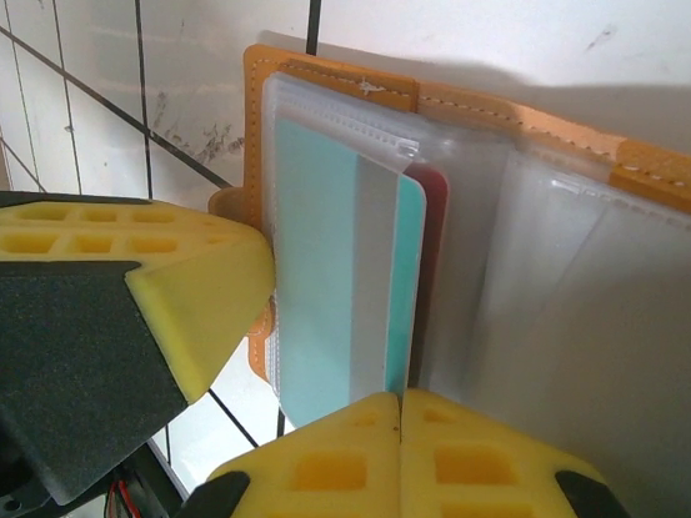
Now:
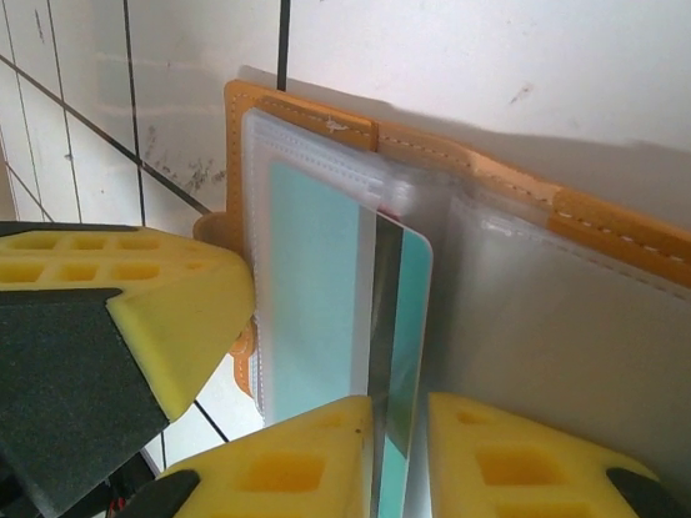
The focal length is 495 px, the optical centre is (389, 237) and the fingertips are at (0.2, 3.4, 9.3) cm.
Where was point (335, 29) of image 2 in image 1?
out of view
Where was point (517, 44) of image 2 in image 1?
out of view
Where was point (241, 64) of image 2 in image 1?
[263, 28]
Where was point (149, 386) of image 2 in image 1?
[168, 366]
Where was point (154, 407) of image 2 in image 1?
[172, 388]
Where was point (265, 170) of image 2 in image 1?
[287, 138]
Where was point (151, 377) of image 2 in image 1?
[171, 356]
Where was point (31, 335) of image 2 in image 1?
[44, 309]
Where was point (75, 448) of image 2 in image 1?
[89, 430]
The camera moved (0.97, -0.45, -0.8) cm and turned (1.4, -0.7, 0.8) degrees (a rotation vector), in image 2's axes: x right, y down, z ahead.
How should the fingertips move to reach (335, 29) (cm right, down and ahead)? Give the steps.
Match in image 1: out of view, so can't triangulate
Depth by eye ≈ 10.5 cm
Right of the camera = (x - centre x) * depth / focal length = (335 - 389) * 10.5 / 495 = -1.1 cm
Down from the camera = (y - centre y) * depth / focal length = (29 - 237) * 10.5 / 495 = -4.4 cm
From the fingertips = (right, down, depth) - fingertips = (-1.1, -4.4, 10.5) - (0.2, 3.4, 9.3) = (-1.3, -7.8, 1.2) cm
Between the fingers? no
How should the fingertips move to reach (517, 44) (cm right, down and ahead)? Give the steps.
Match in image 1: out of view, so can't triangulate
Depth by eye ≈ 7.8 cm
Right of the camera = (x - centre x) * depth / focal length = (517 - 389) * 7.8 / 495 = 2.0 cm
Down from the camera = (y - centre y) * depth / focal length = (44 - 237) * 7.8 / 495 = -3.0 cm
From the fingertips = (right, down, depth) - fingertips = (2.0, -3.0, 7.8) - (0.2, 3.4, 9.3) = (1.8, -6.4, -1.5) cm
Between the fingers? no
